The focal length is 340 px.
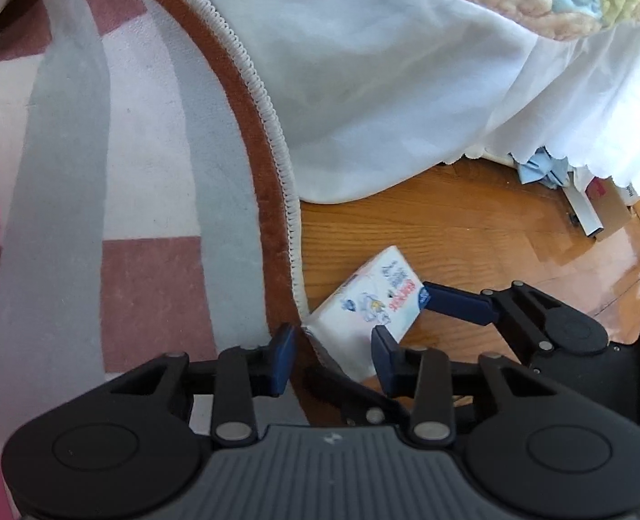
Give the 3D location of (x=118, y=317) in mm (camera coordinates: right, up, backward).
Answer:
(-95, -28, -138)

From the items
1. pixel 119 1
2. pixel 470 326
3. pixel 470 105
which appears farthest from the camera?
pixel 470 326

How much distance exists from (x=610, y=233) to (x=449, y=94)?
0.564 metres

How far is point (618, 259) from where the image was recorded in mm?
557

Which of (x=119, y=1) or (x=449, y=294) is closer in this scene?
(x=119, y=1)

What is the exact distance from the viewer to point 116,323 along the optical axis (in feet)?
0.446

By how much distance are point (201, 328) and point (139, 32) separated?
0.525 feet

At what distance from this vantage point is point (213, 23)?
11.4 centimetres

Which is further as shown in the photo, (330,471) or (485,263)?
(485,263)

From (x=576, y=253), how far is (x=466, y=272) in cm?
31.5

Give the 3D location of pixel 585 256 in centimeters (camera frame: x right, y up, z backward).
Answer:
(43.8, 0.4, -43.1)

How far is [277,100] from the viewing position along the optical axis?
0.166 m

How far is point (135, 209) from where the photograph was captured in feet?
0.536

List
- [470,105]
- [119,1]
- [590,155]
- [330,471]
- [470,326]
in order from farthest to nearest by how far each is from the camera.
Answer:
[590,155]
[470,326]
[470,105]
[119,1]
[330,471]

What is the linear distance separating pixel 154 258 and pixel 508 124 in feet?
1.097

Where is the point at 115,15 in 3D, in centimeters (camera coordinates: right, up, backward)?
(-11.6, 13.5, -12.4)

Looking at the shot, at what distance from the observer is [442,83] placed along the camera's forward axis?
0.546 feet

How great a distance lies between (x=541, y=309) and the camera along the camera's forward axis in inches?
6.45

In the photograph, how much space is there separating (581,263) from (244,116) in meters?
0.514

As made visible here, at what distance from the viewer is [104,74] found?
153 millimetres

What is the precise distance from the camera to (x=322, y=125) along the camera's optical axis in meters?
0.194

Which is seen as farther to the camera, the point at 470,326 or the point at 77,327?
the point at 470,326

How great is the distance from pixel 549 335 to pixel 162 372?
0.173m
